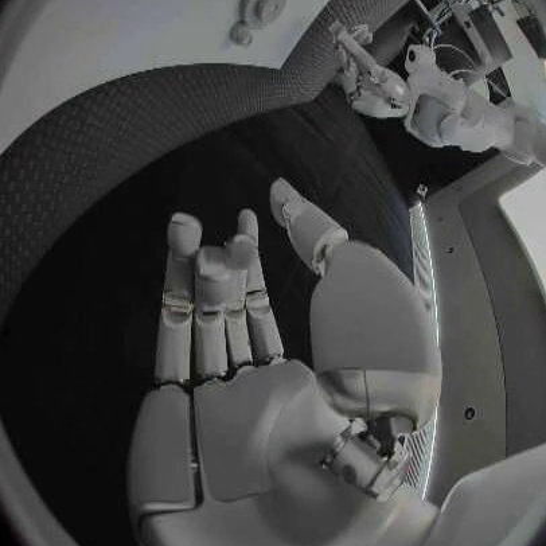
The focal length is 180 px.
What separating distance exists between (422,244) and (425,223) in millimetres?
307

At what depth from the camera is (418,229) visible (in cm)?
193.7

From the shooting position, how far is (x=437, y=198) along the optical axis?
1823 millimetres

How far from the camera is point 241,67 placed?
0.191 meters

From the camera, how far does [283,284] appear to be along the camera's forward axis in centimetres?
72.2

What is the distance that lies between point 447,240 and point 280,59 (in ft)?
8.287

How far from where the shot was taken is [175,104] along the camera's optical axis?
16.0cm

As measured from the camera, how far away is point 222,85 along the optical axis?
0.196 m

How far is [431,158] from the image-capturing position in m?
1.734

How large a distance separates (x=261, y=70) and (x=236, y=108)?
2.91 inches

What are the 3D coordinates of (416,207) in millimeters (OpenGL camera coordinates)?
(2089, 740, -2057)

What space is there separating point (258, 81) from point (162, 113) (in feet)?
0.627

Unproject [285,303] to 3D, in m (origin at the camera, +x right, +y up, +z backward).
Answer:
(0.050, -0.096, -0.715)

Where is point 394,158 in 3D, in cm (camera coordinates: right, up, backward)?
(170.5, 128.4, -197.3)

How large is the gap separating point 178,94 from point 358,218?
53.69 inches

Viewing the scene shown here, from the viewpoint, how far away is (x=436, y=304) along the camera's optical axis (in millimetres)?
1503

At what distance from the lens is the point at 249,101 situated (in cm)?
28.8
